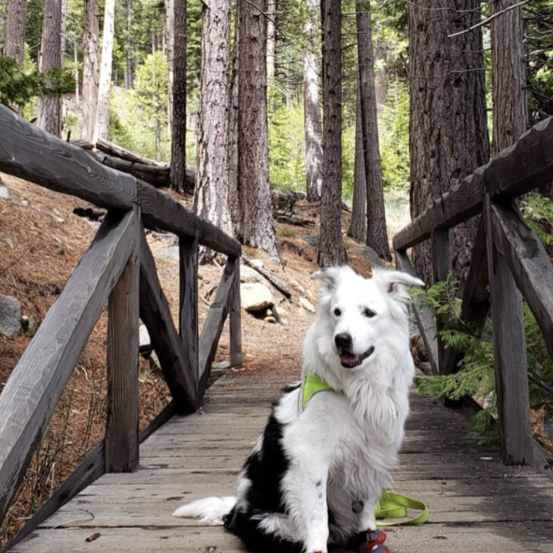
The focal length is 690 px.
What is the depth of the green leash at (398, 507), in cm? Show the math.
Edge pixels: (375, 511), (429, 511)
Actual span ~ 24.3 cm
Apparent span = 429 - 375 = 54 px
Depth = focal length * actual span / apparent span = 690 * 24.3 / 54 = 310.5 cm
